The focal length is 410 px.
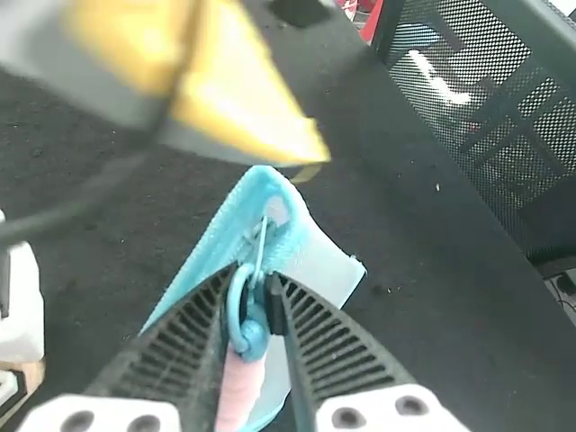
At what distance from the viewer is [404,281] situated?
14.74 inches

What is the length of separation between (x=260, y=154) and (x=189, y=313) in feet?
0.983

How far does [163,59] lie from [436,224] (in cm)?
32.4

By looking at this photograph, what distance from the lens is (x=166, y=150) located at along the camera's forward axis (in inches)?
14.27

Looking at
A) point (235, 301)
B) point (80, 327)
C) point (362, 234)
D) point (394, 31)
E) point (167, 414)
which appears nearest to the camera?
point (167, 414)

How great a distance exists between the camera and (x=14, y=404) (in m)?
0.244

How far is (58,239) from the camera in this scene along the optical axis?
0.302 meters

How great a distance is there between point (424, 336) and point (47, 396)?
28.9cm

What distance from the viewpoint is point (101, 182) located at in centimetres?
33.1

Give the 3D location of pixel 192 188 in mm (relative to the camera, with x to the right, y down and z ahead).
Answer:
(-79, -21, 353)

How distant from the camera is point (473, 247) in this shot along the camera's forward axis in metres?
0.418

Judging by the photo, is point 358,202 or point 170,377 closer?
point 170,377

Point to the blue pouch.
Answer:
[319, 261]

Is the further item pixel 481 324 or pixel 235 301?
pixel 481 324

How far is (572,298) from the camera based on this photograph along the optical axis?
17.70 inches

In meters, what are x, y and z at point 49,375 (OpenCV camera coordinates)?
(-0.150, 0.104, 0.262)

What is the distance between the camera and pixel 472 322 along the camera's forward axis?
37.6 cm

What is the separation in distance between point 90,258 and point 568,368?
1.431 feet
